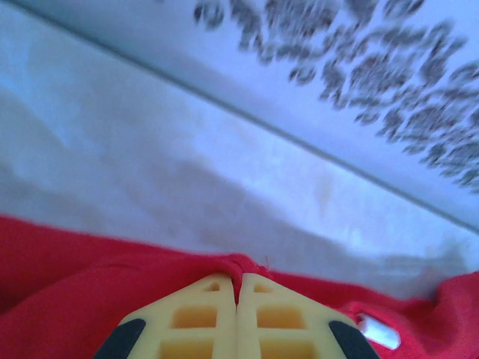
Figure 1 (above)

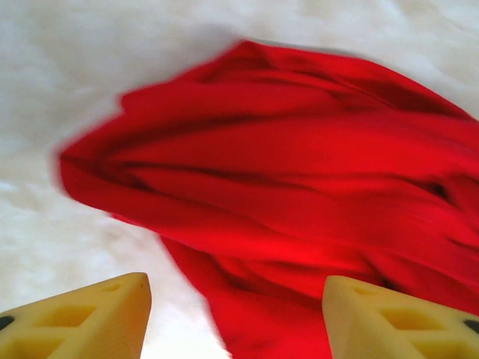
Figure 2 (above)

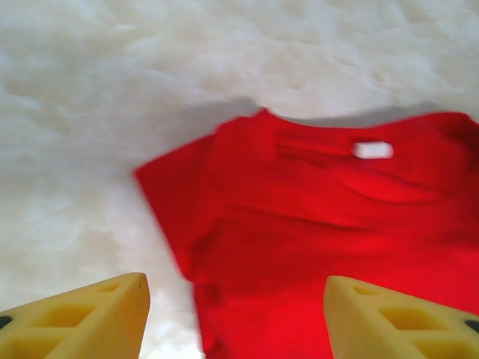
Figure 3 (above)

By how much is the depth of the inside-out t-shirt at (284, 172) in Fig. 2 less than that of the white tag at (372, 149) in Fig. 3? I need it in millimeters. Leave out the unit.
39
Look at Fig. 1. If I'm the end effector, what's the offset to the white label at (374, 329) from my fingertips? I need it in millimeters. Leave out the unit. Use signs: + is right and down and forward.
[+67, +56, +28]
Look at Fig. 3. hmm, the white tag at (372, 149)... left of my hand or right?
right
